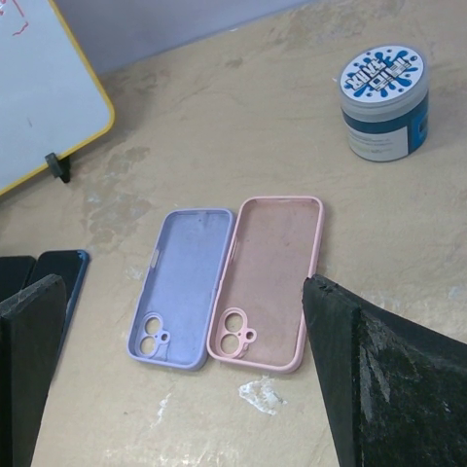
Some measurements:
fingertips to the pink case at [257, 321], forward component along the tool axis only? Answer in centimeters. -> 8.0 cm
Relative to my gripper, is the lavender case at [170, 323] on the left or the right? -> Left
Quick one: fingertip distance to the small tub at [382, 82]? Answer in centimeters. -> 25.7 cm
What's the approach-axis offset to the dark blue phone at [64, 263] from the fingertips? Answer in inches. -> 7.4 in
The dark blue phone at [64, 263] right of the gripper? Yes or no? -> No
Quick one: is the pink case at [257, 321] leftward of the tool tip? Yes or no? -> No
